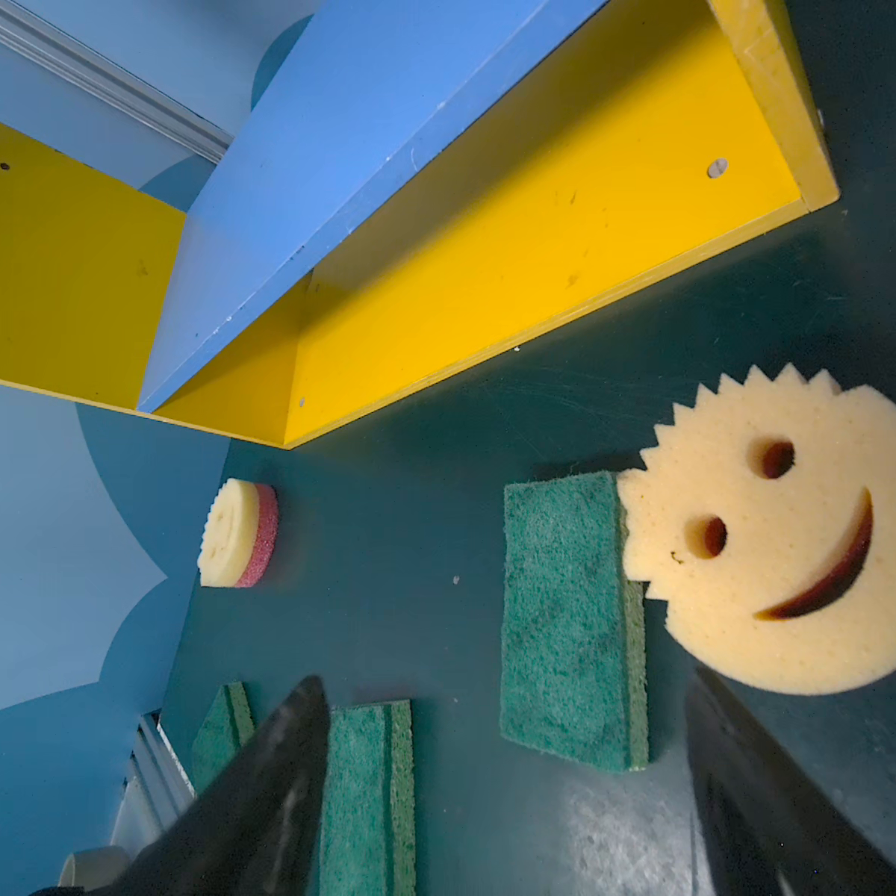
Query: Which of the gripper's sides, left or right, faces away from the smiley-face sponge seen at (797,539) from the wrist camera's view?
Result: left
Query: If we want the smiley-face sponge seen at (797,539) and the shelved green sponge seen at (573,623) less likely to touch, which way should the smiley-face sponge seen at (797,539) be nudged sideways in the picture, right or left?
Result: right
